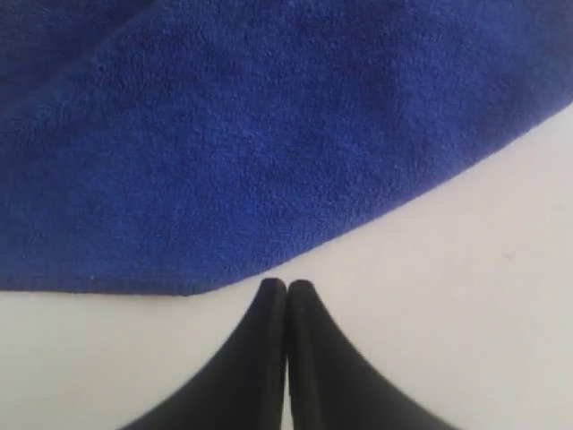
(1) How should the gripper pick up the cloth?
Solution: Pinch an edge and lift gently.
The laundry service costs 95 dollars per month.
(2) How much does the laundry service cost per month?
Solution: 95 dollars
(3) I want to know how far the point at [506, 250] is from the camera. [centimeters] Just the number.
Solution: 18.1
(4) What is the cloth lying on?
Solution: The cloth is lying on a pale, plain surface.
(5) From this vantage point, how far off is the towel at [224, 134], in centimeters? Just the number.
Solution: 17.5
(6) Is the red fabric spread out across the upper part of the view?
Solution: The fabric in the upper part of the view is blue, not red.
